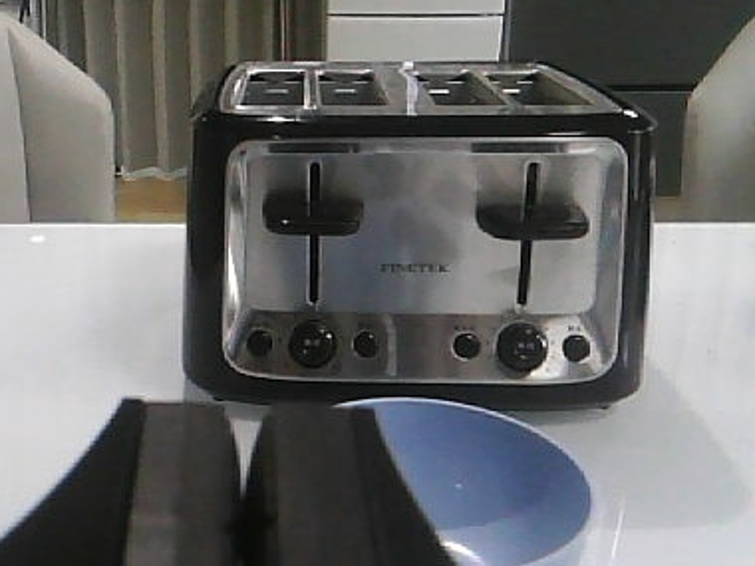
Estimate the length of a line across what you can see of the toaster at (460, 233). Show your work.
Actual span ≈ 24.9 cm
Opposite edges: (188, 226), (649, 239)
Span in pixels = √((649 − 188)² + (239 − 226)²) = 461 px
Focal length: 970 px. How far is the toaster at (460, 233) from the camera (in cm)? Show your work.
Depth = focal length × actual span ÷ span in pixels = 970 × 24.9 ÷ 461 = 52.4 cm
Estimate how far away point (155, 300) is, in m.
0.756
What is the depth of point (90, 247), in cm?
88.4
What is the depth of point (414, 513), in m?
0.093
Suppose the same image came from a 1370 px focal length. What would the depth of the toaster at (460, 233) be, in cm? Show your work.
Depth = focal length × actual span ÷ span in pixels = 1370 × 24.9 ÷ 461 = 74.0 cm
